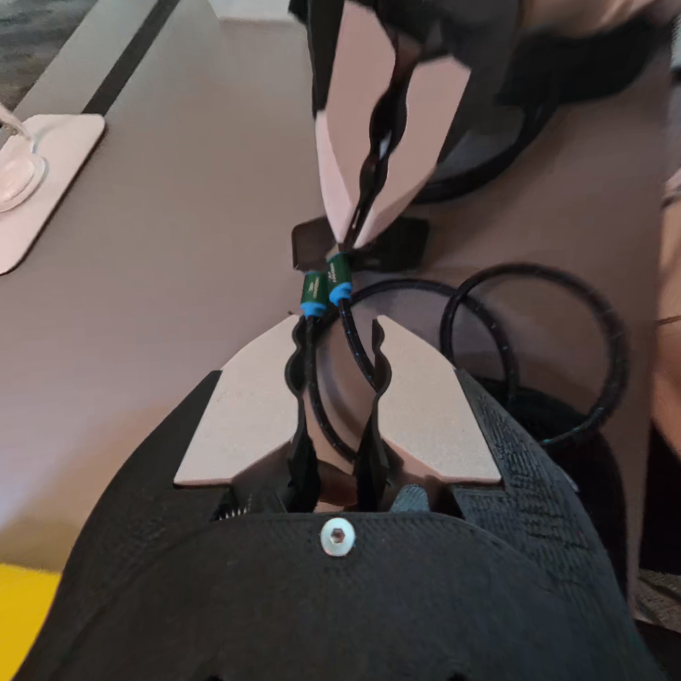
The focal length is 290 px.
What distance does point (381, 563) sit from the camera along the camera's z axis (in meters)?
0.046

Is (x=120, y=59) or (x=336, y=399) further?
(x=120, y=59)

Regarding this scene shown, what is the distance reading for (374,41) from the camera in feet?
0.396

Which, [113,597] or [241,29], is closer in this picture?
[113,597]

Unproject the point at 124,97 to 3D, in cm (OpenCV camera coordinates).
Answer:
(-27.3, -30.7, 36.1)

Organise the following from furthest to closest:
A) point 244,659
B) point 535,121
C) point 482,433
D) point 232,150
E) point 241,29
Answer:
point 241,29 → point 232,150 → point 535,121 → point 482,433 → point 244,659

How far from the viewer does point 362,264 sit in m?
0.198

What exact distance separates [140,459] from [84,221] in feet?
1.190

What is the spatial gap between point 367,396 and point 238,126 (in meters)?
0.308

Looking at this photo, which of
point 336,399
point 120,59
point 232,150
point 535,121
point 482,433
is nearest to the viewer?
point 482,433

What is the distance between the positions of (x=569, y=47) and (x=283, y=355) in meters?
0.324

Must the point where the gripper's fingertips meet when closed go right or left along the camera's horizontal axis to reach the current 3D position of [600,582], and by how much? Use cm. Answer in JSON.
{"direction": "right", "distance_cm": 4.3}

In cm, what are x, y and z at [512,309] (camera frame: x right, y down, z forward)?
(11.0, -2.0, 18.3)

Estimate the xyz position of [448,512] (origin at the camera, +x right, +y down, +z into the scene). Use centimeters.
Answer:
(2.4, 3.8, 6.3)

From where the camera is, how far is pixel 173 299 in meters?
0.247

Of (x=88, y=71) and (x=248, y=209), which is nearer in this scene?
(x=248, y=209)

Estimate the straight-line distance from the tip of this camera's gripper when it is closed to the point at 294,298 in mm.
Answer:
88

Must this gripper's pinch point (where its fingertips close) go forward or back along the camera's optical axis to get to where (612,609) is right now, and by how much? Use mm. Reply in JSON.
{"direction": "back", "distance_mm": 99}

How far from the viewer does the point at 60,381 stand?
0.247 m

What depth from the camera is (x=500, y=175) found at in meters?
0.214

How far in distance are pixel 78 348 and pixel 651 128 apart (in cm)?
47.8

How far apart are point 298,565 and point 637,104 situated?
34.3 cm

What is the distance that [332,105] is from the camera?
0.125m

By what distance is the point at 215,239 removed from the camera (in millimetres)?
257

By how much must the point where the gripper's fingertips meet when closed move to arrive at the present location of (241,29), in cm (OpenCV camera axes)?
(-12.1, -37.2, 20.7)

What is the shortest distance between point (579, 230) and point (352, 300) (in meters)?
0.156

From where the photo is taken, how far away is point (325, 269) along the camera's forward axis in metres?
0.204
